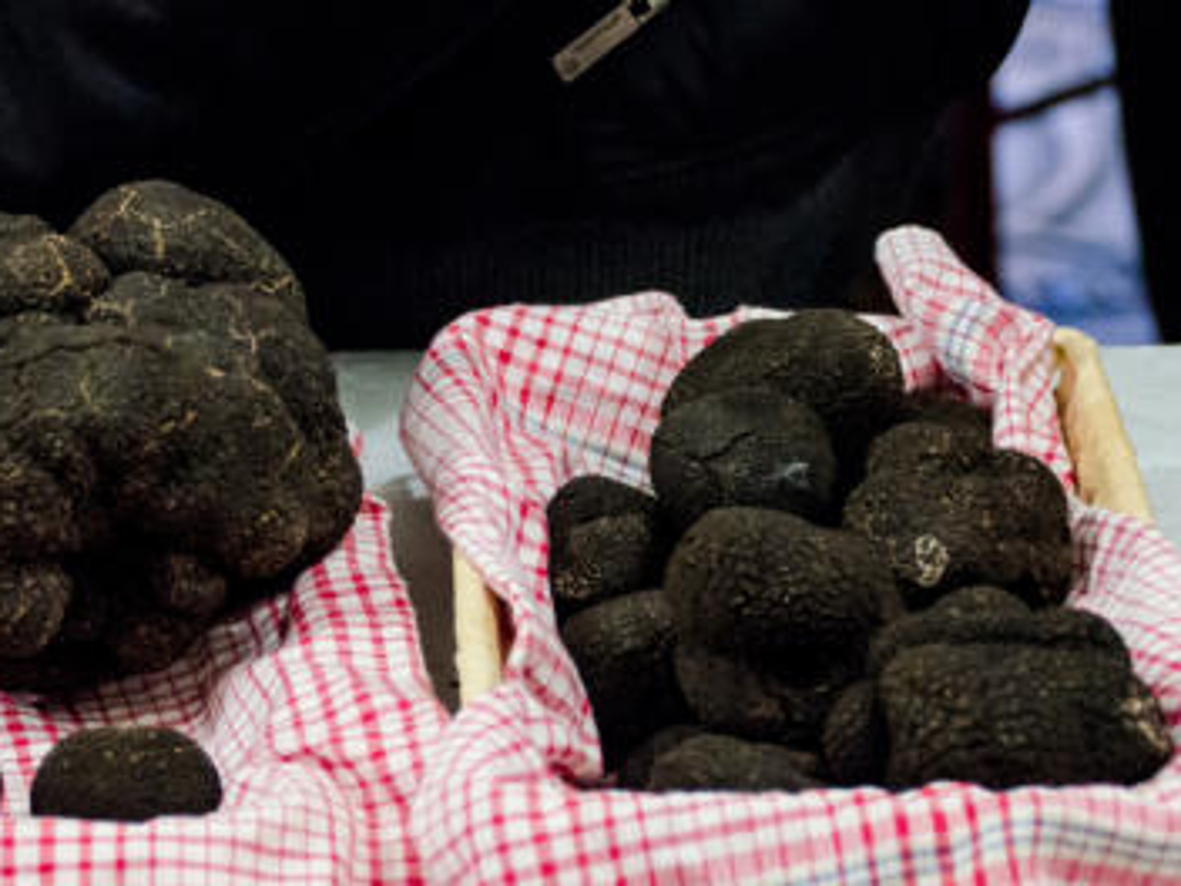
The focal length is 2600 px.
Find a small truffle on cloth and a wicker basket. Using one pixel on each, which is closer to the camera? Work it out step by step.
Small truffle on cloth: pixel (125, 776), depth ≈ 58.7 cm
Wicker basket: pixel (1078, 431), depth ≈ 71.9 cm
Compare the depths: 58.7 < 71.9
Answer: small truffle on cloth
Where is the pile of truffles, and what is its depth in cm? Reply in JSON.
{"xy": [837, 585], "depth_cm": 59.9}
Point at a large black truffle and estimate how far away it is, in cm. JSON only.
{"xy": [82, 437], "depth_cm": 60.5}
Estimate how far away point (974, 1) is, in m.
0.772
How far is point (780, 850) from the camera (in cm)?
54.5
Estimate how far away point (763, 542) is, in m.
0.600
